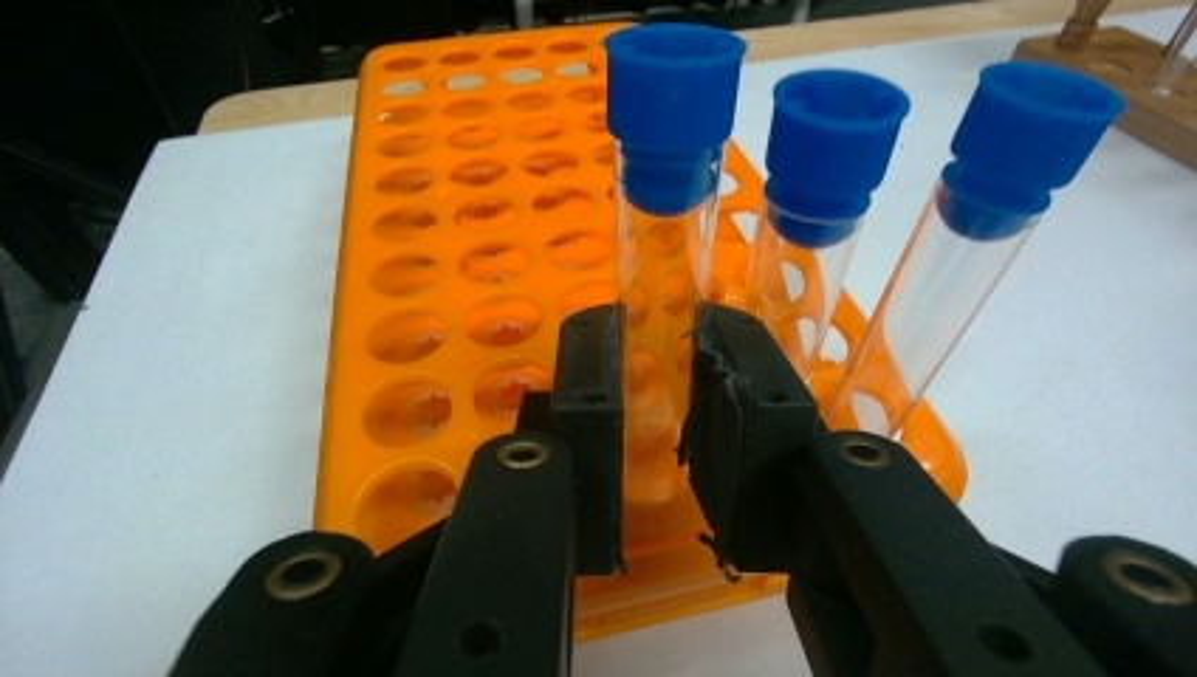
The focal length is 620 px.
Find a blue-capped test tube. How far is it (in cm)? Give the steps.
Pixel: (842, 108)
Opposite edges: (762, 316), (851, 72)
Apparent size = sqrt((851 - 762)^2 + (316 - 72)^2) = 260 px
Physical size ≈ 3.3 cm
Distance = focal length * physical size / apparent size = 620 * 3.3 / 260 = 7.9 cm
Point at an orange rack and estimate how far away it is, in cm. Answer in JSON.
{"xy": [481, 210], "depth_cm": 18.1}
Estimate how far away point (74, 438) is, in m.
0.184
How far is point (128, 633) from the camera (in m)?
0.145
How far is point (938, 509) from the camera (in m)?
0.062
